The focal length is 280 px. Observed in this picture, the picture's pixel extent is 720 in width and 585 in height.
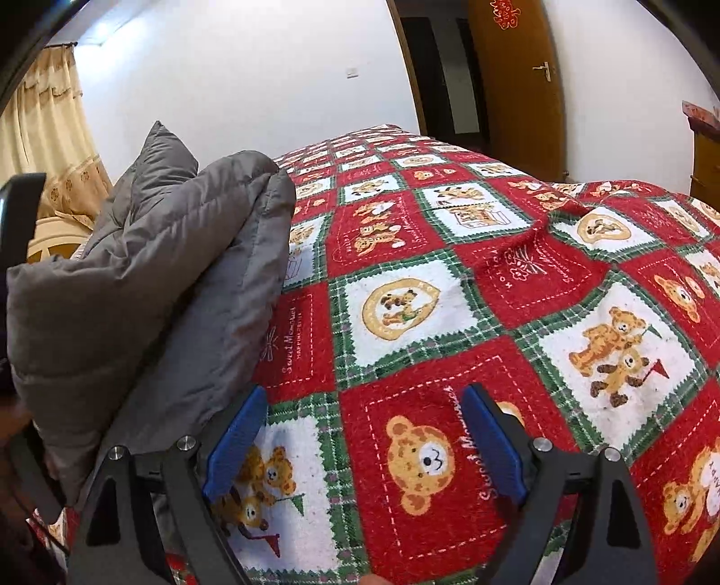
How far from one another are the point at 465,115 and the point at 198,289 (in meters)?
4.281

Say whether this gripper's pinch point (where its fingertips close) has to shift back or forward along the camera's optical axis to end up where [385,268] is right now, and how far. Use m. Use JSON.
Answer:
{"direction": "forward", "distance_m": 0.064}

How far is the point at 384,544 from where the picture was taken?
0.233 feet

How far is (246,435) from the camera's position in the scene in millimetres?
84

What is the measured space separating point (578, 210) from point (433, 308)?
0.183m

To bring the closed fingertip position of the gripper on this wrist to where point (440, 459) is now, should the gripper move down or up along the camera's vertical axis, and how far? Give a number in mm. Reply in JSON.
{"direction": "down", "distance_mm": 20}

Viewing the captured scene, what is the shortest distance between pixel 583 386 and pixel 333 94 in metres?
2.260

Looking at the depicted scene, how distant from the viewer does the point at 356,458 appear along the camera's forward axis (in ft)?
0.329

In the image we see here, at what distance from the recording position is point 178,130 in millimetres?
1512

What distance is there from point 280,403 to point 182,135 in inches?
97.34

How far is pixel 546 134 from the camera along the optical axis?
1381 millimetres

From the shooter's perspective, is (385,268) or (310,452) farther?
(385,268)

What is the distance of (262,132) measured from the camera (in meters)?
1.712

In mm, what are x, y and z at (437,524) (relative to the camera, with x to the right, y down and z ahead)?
(26, 74, 73)

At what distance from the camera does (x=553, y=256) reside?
157 mm

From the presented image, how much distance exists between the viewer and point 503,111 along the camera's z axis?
1.702 m

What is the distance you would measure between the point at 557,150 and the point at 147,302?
2248 millimetres

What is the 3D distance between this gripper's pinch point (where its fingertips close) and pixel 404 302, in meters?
0.058

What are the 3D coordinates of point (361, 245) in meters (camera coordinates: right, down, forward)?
(0.000, -0.054, 0.229)

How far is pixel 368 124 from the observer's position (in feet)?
5.903

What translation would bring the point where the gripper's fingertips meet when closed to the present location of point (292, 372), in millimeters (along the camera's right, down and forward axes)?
(-38, -3, 13)

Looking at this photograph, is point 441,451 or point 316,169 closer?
point 441,451

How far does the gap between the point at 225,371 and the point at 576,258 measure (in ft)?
0.727

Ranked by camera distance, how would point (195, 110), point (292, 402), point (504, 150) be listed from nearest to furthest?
point (292, 402) < point (195, 110) < point (504, 150)

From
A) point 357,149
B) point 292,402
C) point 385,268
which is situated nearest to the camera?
point 292,402

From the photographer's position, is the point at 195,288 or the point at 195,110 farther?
the point at 195,110

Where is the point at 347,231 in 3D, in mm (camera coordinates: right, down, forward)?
(-13, -73, 253)
